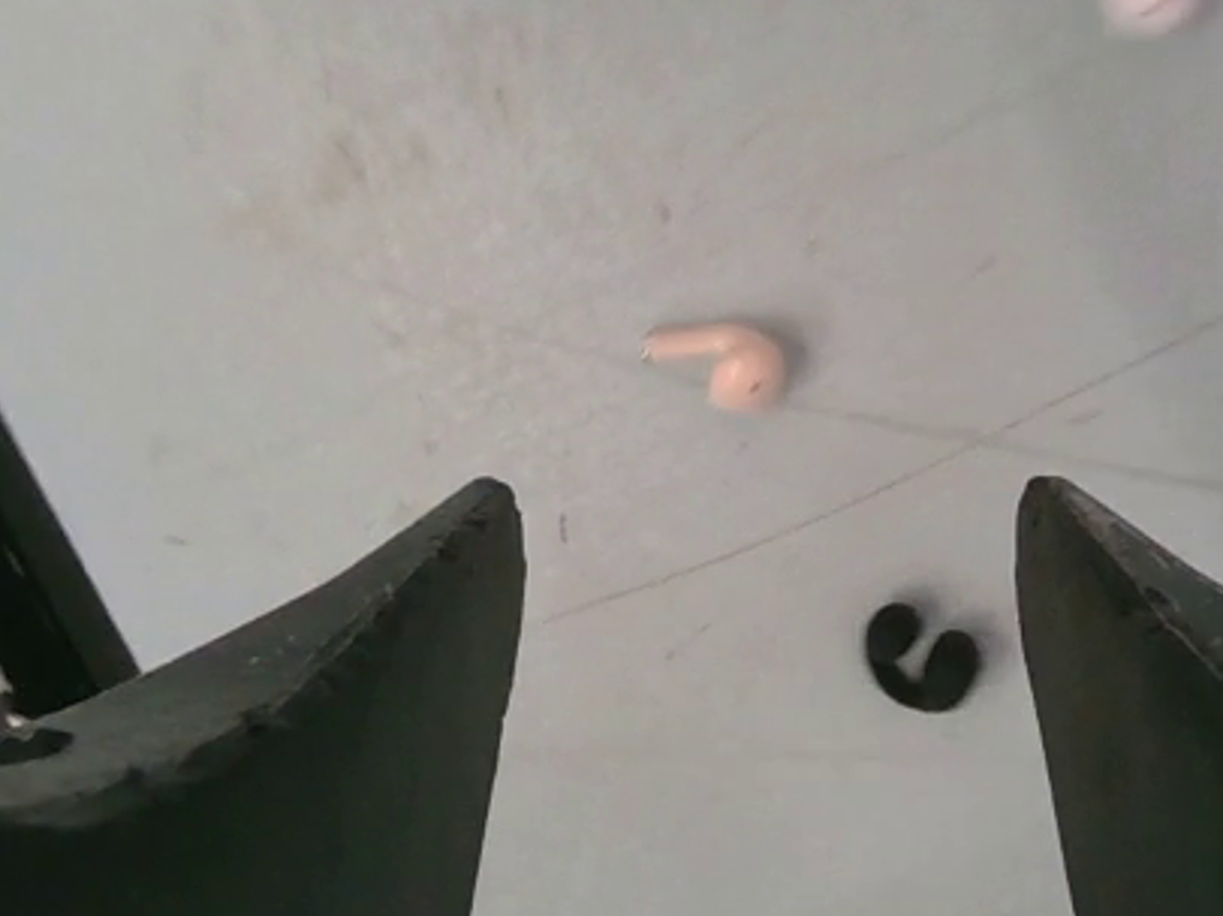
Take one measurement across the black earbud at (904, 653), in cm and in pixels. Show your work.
Real span ≈ 2.5 cm
Edges: (866, 635), (971, 687)
Span in the image = √((971 - 866)² + (687 - 635)²) = 117 px
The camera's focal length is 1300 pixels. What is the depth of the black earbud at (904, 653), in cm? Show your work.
Distance from the camera = focal length × real span / span in the image = 1300 × 2.5 / 117 = 27.8 cm
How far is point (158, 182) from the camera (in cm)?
29.3
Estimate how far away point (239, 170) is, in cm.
29.0
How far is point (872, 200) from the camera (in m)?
0.276
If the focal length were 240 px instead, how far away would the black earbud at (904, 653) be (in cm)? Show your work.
Distance from the camera = focal length × real span / span in the image = 240 × 2.5 / 117 = 5.1 cm
